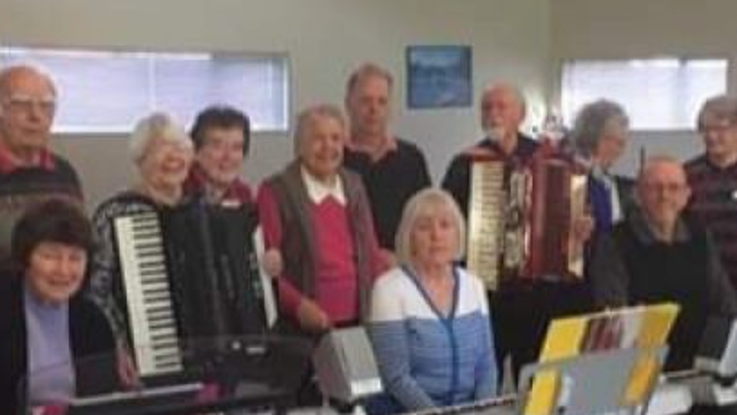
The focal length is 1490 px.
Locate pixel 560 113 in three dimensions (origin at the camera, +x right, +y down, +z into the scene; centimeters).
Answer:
(137, -67, 1068)

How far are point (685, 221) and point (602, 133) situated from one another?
635mm

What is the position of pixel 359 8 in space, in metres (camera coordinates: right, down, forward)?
(-0.06, -1.28, 9.73)

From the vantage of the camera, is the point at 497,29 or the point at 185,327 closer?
the point at 185,327

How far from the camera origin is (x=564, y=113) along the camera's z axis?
421 inches

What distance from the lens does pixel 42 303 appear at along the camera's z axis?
3097 mm

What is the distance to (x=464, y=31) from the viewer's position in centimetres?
1029

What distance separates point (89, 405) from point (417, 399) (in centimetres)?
92

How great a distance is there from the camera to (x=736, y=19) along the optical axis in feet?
31.5

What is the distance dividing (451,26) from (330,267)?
6.14 m

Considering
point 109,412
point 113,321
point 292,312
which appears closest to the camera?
point 109,412

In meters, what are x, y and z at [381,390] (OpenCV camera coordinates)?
(0.03, 0.41, 3.29)

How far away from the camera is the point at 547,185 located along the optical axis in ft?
15.0

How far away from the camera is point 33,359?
10.1 feet

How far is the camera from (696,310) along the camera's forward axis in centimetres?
426

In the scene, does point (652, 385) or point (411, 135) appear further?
point (411, 135)

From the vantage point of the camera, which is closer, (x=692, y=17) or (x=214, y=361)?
(x=214, y=361)

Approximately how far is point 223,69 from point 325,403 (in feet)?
20.4

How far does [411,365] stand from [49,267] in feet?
3.06

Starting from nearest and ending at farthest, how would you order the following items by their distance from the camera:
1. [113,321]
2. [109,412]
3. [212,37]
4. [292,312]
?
[109,412], [113,321], [292,312], [212,37]

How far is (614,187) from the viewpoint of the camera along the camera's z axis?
509 centimetres

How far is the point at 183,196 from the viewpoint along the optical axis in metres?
3.84

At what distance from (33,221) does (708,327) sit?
1703 millimetres
